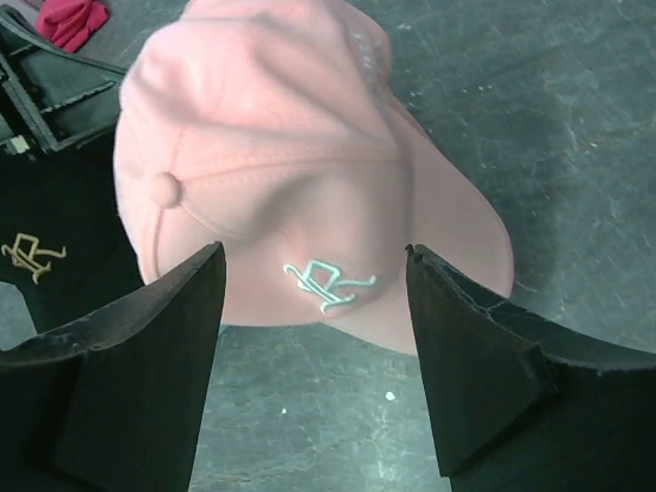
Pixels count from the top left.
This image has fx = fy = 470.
<question>From the camera's view, which way should the black cap at (38, 224) not be slid if it is meant to get closer to the pink cap at (268, 143) sideways: left or right? Return JSON.</question>
<answer>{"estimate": "left"}</answer>
<question>Were the black cap at (38, 224) moved across to the gripper's other side, would it appear right of the gripper in the image? Return JSON.</question>
<answer>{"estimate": "yes"}</answer>
<question>Suppose the gripper picks items starting from the bottom of the frame and working up. Which of the pink cap at (268, 143) or the black cap at (38, 224) does it pick second? Return JSON.</question>
<answer>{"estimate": "the pink cap"}</answer>
